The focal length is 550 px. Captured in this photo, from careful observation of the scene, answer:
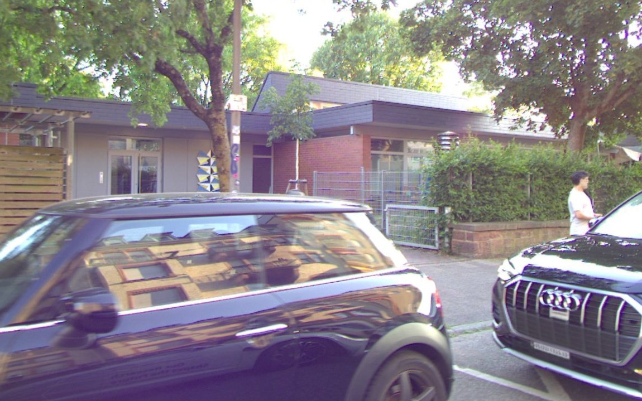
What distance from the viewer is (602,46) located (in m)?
12.7

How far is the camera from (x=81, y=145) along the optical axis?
1836cm

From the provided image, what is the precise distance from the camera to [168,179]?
67.0ft

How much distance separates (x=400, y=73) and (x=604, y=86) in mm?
55764

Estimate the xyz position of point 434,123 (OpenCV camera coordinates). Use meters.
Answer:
(4.01, -2.69, 20.44)

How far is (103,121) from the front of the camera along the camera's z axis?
62.1ft

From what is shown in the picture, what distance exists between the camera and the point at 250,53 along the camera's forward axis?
37.2 m

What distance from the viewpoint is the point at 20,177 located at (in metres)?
7.99

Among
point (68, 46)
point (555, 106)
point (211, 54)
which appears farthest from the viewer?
point (555, 106)

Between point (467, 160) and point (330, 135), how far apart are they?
30.5 ft

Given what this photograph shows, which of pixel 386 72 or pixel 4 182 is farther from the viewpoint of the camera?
pixel 386 72

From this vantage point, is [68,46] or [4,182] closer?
[68,46]

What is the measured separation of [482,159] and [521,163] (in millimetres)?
1562

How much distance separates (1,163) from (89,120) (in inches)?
453

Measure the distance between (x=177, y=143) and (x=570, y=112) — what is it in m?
13.2

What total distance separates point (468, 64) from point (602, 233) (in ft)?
41.3

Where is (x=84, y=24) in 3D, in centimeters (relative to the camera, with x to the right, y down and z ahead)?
(-272, -194, 592)

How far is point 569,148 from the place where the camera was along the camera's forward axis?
16.0m

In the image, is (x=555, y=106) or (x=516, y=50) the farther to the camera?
(x=555, y=106)

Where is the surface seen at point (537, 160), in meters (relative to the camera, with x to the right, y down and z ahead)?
(4.73, -0.87, 12.89)

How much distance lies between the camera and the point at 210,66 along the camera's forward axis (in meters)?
8.94

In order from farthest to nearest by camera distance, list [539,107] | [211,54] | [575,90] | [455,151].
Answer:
[539,107] → [575,90] → [455,151] → [211,54]

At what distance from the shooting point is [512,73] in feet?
54.3
